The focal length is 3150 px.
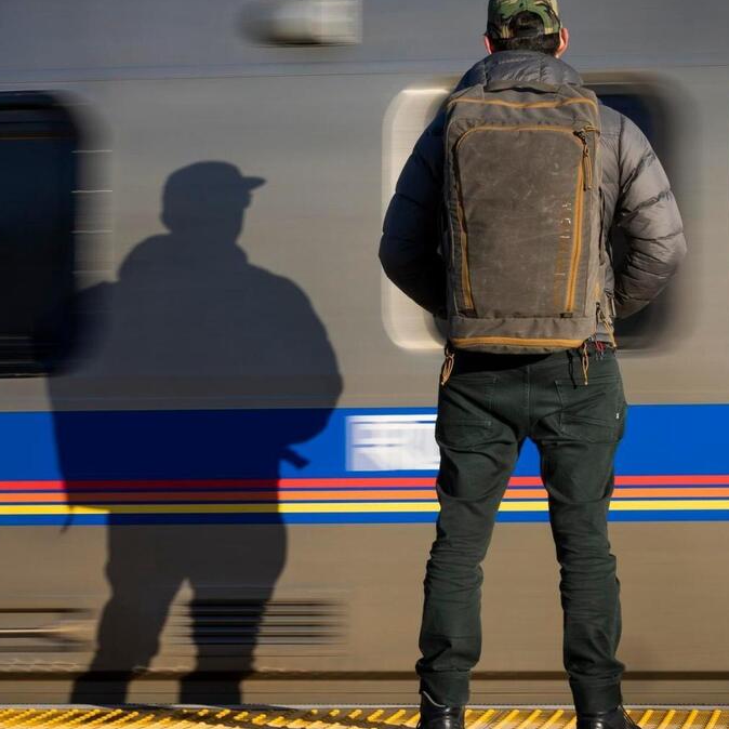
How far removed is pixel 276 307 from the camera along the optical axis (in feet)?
30.6

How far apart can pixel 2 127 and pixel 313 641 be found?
5.99ft

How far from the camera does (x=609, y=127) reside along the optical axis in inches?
282

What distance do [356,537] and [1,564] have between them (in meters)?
1.10

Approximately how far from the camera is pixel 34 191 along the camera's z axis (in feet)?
31.2

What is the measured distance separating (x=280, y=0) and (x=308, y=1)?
0.09 metres

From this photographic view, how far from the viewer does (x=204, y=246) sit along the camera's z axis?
9.41 meters

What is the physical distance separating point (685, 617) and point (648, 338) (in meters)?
0.81

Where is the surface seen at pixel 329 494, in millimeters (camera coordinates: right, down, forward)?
(-103, 381, 9211)

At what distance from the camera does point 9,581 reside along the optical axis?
9.45 m

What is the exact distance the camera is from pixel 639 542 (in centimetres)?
903

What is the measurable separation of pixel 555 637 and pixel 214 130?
1816mm

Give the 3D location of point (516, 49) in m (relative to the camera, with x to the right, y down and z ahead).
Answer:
(0.35, -0.73, 7.25)

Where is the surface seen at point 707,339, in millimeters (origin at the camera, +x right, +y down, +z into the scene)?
(987, -73, 9053)

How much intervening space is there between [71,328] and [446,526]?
2.53 meters

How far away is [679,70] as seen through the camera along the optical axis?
9.11 m

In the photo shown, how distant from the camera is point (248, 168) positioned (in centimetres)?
939

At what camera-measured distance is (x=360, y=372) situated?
9211mm

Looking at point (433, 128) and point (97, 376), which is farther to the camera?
point (97, 376)

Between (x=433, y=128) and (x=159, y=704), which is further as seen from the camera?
(x=159, y=704)
